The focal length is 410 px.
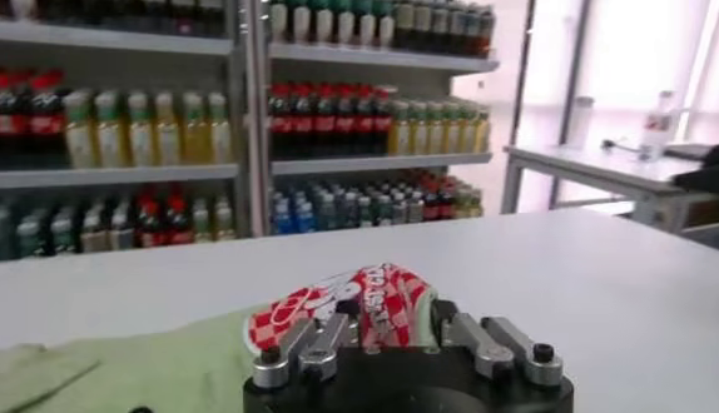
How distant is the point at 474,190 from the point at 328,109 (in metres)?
0.69

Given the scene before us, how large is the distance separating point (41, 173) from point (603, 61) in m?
3.01

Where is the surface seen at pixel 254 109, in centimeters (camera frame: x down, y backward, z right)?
(-26.5, -113.7, -28.6)

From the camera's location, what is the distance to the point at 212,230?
1311 millimetres

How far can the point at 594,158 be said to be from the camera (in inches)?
50.99

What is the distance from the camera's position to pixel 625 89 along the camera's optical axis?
2.79 m

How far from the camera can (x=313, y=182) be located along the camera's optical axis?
5.193ft

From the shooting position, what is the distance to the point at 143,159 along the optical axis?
1176 millimetres

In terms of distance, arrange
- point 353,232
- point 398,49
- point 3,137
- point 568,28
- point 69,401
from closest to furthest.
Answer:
point 69,401
point 353,232
point 3,137
point 398,49
point 568,28

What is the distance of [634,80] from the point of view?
9.190ft

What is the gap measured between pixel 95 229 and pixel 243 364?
1.08 meters

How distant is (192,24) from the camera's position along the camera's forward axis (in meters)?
1.19

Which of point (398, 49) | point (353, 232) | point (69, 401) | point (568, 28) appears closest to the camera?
point (69, 401)

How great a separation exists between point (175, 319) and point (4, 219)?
1.10 m

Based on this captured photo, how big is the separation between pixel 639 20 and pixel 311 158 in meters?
2.63

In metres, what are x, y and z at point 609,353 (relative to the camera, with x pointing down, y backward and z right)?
(0.126, -0.347, 0.215)

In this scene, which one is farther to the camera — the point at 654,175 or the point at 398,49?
the point at 398,49

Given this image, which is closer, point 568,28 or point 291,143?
point 291,143

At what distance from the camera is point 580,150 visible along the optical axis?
143.6cm

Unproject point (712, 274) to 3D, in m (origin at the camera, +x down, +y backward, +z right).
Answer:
(0.086, -0.508, 0.447)

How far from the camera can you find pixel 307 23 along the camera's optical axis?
128.9cm

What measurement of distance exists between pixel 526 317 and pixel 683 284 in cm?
23.8

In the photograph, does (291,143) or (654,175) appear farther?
(291,143)
